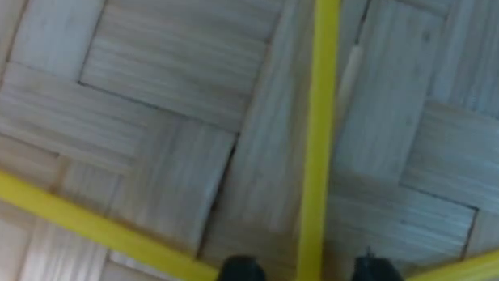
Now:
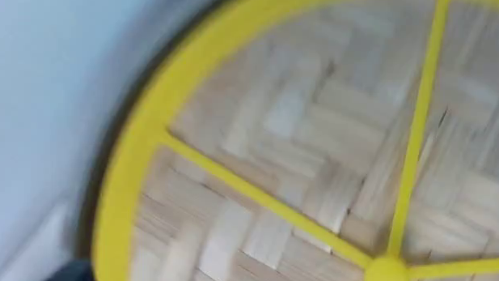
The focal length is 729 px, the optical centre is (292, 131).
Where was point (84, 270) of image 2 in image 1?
on the gripper
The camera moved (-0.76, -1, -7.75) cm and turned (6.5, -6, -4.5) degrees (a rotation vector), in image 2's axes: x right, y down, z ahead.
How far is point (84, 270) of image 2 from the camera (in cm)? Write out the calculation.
In image 1: it moves with the camera, so can't triangulate
Estimated depth ~ 11.2 cm
